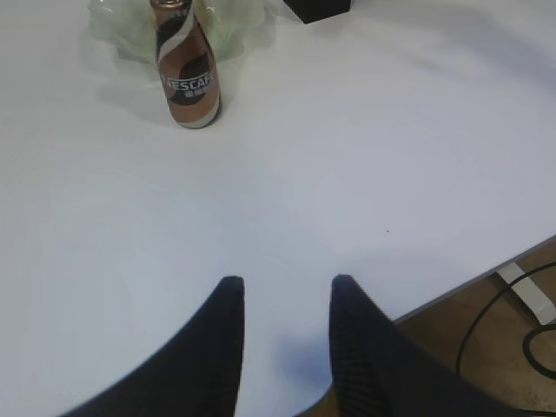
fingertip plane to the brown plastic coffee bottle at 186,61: 31.8 cm
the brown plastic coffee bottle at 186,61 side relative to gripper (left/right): left
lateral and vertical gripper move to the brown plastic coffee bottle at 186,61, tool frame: left by 9.1 cm and up by 4.5 cm
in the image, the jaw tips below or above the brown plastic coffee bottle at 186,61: below
